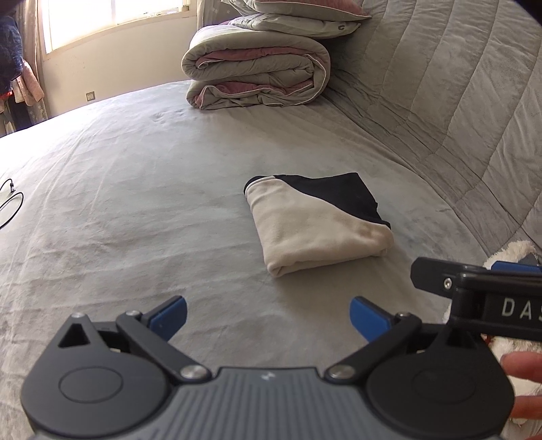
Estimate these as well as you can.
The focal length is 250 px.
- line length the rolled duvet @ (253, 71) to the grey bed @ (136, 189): 53.7 centimeters
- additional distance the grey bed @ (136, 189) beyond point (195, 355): 19.3 centimeters
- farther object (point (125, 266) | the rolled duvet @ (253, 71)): the rolled duvet @ (253, 71)
